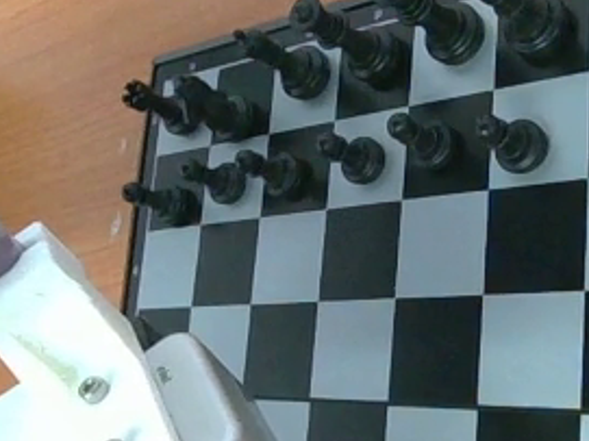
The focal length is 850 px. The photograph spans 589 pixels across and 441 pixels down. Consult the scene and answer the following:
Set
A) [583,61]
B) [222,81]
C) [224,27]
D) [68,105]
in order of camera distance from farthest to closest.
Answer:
[68,105], [224,27], [222,81], [583,61]

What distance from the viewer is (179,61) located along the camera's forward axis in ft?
1.212

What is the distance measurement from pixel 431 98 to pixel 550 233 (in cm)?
6.5

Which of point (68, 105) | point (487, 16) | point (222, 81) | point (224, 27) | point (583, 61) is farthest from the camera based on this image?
point (68, 105)

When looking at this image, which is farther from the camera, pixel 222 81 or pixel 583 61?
pixel 222 81

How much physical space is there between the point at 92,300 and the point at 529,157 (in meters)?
0.125

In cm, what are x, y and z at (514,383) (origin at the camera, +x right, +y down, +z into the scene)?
(6.1, 4.5, 22.8)

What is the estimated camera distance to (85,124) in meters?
0.437

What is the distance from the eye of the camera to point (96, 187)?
417mm

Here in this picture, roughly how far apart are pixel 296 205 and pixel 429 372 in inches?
3.27

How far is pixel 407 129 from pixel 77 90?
24.8 centimetres

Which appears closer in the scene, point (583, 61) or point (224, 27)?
point (583, 61)

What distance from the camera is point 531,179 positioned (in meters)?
0.239

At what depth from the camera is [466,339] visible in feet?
0.793

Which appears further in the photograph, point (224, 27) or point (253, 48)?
point (224, 27)

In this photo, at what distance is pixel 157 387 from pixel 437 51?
0.149 meters

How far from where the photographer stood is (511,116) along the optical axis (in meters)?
0.249

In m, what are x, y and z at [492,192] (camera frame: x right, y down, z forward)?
(0.058, -0.008, 0.247)

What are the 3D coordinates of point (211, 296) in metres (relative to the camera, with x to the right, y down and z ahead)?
(-0.029, 0.028, 0.320)

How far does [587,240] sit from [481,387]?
0.051 m

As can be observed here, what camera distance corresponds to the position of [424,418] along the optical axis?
245 millimetres

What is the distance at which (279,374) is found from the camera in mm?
288

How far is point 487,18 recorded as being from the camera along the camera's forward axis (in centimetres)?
26.4
